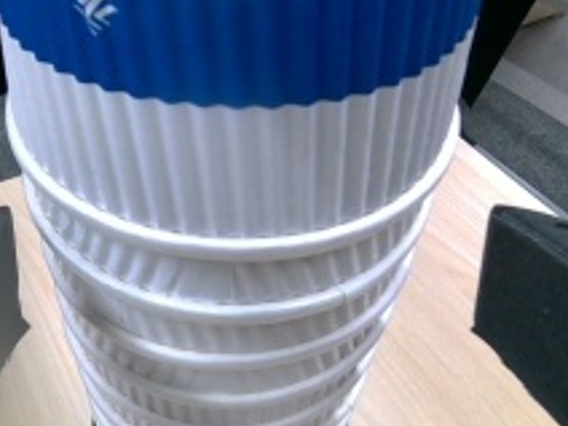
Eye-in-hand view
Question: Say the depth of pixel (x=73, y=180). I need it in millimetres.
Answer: 64 mm

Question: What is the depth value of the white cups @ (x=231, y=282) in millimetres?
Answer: 69 mm

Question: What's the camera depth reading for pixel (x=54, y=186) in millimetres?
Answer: 67 mm

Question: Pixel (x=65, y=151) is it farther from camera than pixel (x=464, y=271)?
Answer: No

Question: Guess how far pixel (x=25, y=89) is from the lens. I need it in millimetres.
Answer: 61 mm

